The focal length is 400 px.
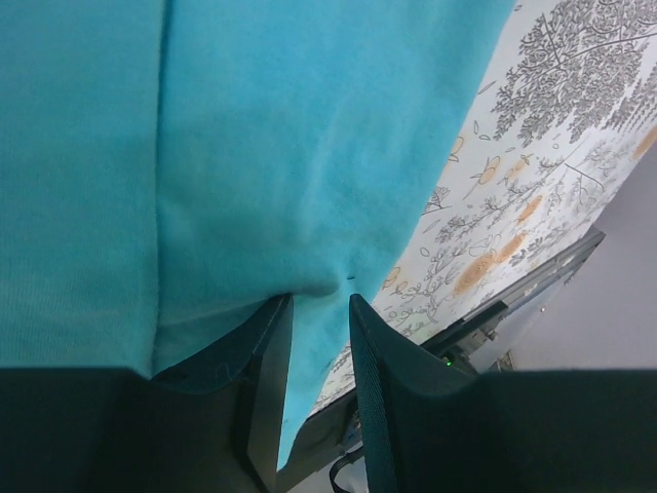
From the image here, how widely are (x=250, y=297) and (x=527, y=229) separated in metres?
0.24

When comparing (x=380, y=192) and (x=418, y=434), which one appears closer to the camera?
(x=418, y=434)

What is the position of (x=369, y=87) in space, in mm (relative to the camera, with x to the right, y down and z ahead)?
(13, -43, 107)

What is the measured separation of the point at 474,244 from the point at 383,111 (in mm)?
153

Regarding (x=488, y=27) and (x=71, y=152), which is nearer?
(x=71, y=152)

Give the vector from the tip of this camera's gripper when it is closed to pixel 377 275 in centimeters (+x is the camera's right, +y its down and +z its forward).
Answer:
(2.5, -0.7, 1.9)

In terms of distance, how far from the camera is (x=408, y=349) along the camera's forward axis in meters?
0.09

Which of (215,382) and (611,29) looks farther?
(611,29)

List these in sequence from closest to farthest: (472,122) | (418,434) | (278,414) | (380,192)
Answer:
1. (418,434)
2. (278,414)
3. (380,192)
4. (472,122)

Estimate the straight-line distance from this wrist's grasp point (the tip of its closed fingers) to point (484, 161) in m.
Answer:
0.10

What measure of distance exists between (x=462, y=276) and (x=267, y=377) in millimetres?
207

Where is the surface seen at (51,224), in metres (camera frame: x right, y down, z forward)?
(-0.052, -0.005, 0.077)

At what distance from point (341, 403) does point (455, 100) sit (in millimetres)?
219

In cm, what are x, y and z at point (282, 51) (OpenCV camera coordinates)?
(-0.8, -4.3, 8.6)

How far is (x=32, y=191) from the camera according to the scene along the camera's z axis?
7.2cm

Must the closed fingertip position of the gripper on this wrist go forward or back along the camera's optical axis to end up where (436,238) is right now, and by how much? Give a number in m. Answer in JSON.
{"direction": "forward", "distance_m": 0.054}

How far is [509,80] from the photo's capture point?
0.502 ft

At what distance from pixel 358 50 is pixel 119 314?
0.288 feet

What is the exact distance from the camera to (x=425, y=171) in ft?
0.46

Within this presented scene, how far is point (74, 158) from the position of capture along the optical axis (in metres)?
0.07

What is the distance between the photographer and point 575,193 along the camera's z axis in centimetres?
30.6

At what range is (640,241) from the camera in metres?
0.44

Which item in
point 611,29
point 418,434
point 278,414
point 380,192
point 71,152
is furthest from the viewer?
point 611,29

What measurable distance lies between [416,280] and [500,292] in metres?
0.18

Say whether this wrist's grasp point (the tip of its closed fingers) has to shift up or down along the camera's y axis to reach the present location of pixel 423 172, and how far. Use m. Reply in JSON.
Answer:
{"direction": "up", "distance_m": 0.045}

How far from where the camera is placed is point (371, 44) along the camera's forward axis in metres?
0.10

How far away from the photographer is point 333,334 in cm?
17.6
